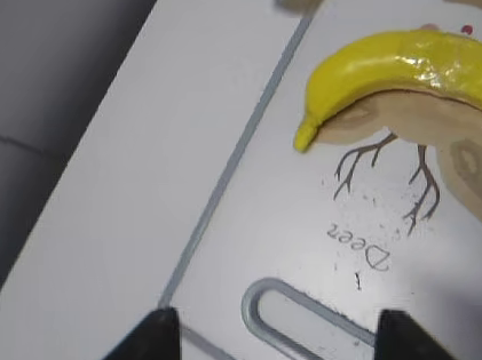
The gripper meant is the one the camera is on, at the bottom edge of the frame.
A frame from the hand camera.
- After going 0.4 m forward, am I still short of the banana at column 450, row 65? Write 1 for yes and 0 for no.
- 0
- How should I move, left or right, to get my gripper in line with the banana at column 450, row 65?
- Right.
